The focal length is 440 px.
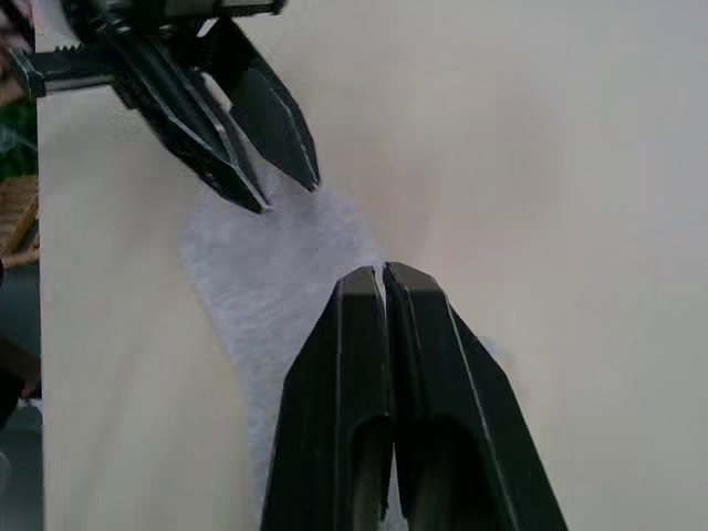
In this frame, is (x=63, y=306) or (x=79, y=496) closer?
(x=79, y=496)

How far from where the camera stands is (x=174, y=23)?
0.143m

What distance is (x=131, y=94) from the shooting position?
0.439 ft

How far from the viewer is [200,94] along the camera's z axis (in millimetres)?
132

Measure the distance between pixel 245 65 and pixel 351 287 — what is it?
12.0 cm

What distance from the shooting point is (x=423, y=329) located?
0.067 m

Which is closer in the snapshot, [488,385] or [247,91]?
[488,385]

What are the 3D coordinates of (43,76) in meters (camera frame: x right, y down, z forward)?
(-0.096, -0.057, 0.132)

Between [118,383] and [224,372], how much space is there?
0.166 feet

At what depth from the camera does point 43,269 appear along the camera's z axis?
0.237 meters

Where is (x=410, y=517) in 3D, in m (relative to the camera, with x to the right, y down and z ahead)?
(0.009, 0.039, 0.066)

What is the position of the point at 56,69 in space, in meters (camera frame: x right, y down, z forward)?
(-0.094, -0.061, 0.135)

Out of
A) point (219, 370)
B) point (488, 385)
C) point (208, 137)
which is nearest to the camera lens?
point (488, 385)

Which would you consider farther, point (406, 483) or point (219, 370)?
point (219, 370)

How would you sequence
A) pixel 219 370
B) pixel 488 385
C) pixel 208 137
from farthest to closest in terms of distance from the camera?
1. pixel 219 370
2. pixel 208 137
3. pixel 488 385

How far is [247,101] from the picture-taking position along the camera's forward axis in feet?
0.537

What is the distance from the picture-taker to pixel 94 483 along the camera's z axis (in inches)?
6.23

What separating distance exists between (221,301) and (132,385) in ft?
0.167

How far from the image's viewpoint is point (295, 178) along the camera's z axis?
0.154 m

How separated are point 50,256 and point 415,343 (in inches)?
10.04

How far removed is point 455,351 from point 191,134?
98mm

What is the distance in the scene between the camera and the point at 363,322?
0.069 m

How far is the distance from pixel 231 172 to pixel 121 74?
4.9 centimetres
